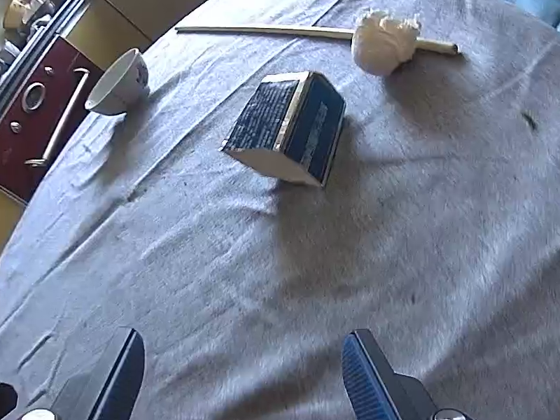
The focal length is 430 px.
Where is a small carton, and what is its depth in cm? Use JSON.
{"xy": [287, 127], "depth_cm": 27.6}
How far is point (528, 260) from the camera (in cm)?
16.4
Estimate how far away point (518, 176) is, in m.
0.187
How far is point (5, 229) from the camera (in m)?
0.848
